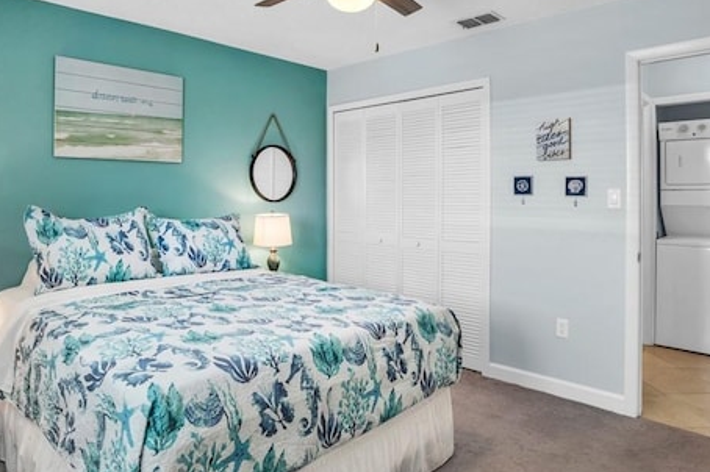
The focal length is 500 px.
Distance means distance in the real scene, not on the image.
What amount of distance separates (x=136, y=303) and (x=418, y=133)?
8.41 ft

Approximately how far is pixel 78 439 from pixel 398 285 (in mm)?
2943

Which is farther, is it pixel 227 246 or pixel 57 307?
pixel 227 246

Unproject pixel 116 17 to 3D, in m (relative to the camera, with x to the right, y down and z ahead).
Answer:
(-1.62, -1.48, 3.25)

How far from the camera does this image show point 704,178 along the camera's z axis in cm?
444

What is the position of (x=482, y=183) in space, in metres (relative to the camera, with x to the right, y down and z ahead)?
(0.93, -0.39, 3.69)

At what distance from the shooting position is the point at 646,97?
4.31 metres

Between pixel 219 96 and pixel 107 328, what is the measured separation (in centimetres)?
243

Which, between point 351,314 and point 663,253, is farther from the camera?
point 663,253

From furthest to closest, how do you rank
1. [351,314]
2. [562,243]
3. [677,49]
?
1. [562,243]
2. [677,49]
3. [351,314]

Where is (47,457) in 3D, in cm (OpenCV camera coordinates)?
(-116, 83, 192)

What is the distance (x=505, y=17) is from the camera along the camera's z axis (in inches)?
131

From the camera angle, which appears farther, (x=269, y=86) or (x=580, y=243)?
(x=269, y=86)

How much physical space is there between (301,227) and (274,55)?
1.54 m

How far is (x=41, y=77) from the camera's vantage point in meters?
2.97

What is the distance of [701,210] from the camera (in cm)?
452

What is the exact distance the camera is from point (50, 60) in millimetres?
2993

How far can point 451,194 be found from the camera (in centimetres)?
389

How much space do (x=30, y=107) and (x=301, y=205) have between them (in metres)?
2.27

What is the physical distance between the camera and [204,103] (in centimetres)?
379

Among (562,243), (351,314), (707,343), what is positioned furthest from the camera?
(707,343)

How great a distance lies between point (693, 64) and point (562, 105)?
185 cm

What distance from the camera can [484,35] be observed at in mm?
3598
